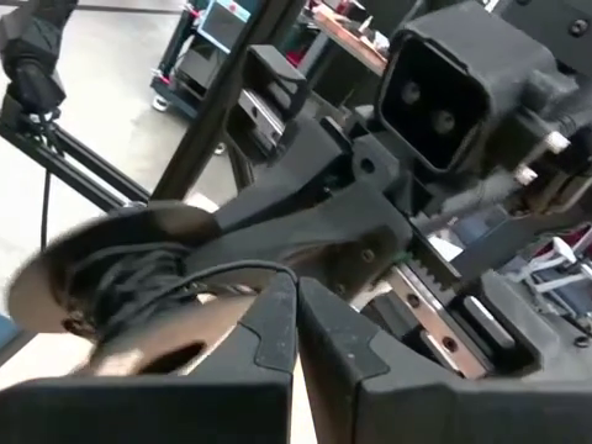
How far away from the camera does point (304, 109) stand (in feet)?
0.648

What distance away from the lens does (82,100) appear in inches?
79.46

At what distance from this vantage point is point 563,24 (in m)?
0.176

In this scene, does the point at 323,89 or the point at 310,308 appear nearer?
the point at 310,308

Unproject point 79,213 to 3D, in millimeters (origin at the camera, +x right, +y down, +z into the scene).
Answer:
(-854, -32, 1495)

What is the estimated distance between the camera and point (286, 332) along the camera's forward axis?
7.2 centimetres

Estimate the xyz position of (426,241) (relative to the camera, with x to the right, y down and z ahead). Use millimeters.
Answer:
(50, 7, 161)

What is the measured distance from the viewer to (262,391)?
0.035m

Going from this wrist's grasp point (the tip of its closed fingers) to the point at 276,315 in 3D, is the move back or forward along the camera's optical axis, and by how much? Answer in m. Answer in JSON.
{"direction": "back", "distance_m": 0.031}

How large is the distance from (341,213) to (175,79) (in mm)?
2502

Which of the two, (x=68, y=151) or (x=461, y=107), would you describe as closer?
(x=461, y=107)

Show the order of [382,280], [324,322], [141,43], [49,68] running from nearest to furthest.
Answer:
[324,322], [382,280], [49,68], [141,43]

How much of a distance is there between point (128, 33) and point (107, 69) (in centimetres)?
77.7

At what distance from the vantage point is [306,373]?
9.0 cm

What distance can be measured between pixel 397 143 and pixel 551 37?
3.24 inches

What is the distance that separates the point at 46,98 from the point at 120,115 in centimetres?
180.4

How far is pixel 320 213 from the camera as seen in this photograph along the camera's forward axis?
0.150 metres

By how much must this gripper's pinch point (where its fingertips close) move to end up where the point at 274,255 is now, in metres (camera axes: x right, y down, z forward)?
(-0.008, -0.007, 0.027)

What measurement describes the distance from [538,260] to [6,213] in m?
2.993

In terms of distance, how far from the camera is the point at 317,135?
0.163 metres

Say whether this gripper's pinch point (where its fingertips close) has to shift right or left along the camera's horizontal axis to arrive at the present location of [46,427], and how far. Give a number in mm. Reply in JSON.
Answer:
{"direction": "left", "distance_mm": 22}

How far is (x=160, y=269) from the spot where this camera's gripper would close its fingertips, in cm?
4.0

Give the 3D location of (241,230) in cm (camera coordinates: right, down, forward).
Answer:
(-1.9, 0.3, 13.7)

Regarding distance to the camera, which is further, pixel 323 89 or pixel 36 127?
pixel 323 89

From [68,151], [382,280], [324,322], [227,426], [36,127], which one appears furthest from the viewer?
[68,151]

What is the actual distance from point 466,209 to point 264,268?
0.317 feet

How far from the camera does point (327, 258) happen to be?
0.162 meters
